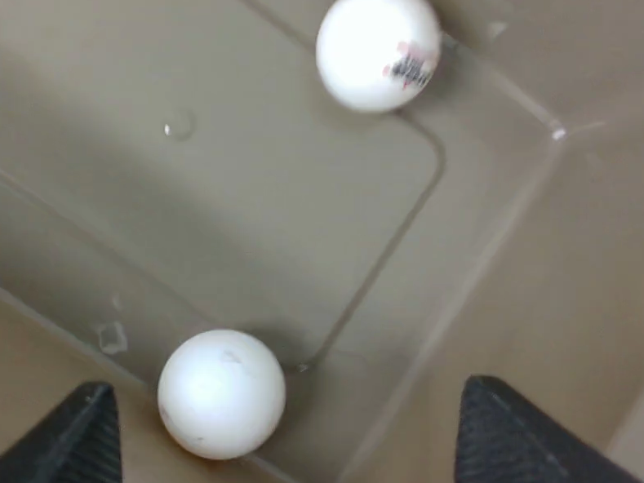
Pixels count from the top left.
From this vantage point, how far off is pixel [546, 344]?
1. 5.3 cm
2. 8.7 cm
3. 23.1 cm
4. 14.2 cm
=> 3
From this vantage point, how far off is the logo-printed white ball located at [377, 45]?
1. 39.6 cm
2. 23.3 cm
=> 2
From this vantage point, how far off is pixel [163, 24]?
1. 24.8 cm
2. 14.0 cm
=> 1
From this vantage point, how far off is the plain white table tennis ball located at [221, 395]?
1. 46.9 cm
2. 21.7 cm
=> 2
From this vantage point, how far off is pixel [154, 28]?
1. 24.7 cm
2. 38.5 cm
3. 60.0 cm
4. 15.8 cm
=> 1
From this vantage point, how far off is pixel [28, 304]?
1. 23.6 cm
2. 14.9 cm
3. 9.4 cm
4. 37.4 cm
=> 1
